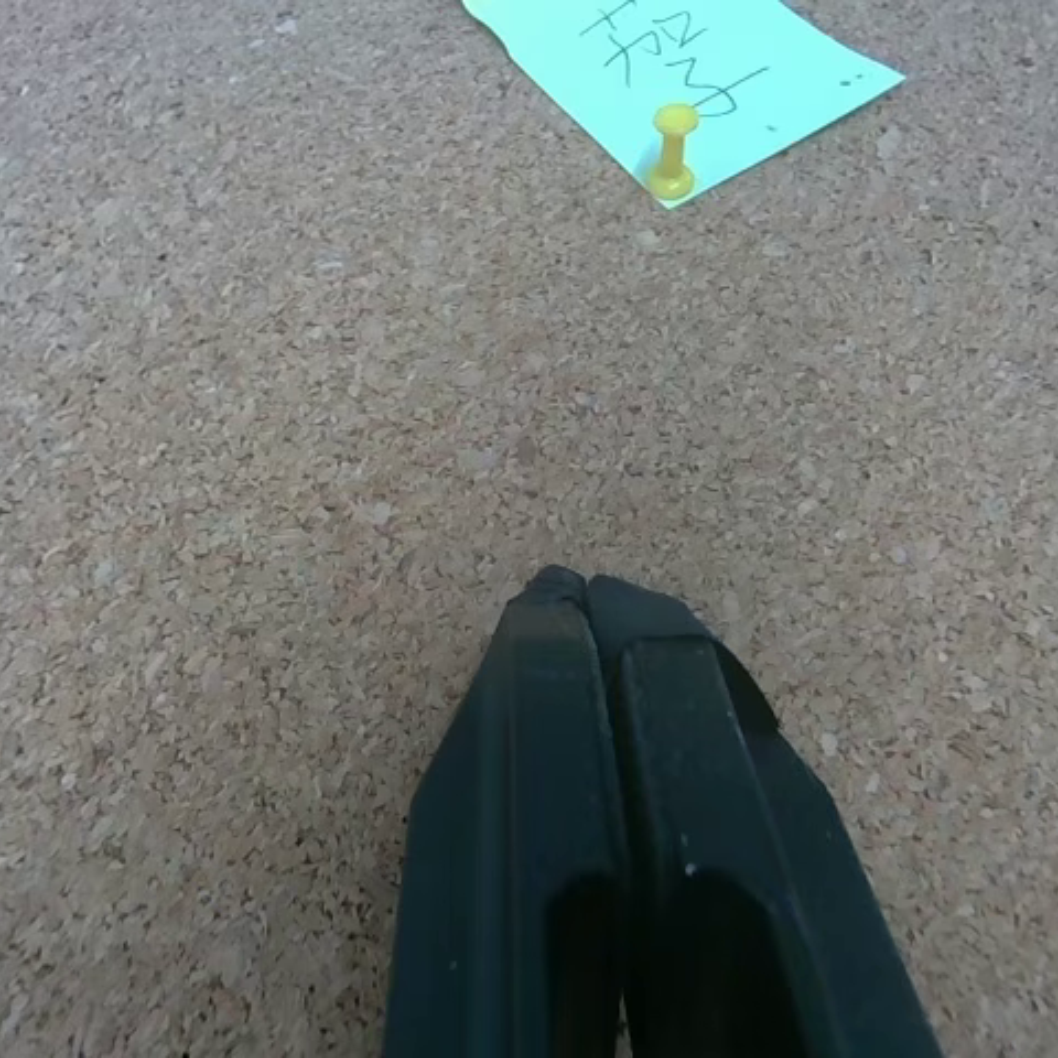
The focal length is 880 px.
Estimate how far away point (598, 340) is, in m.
0.13
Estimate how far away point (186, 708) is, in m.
0.10
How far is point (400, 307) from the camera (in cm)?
13.3
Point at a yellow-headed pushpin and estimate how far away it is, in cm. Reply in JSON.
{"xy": [677, 153], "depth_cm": 13.9}
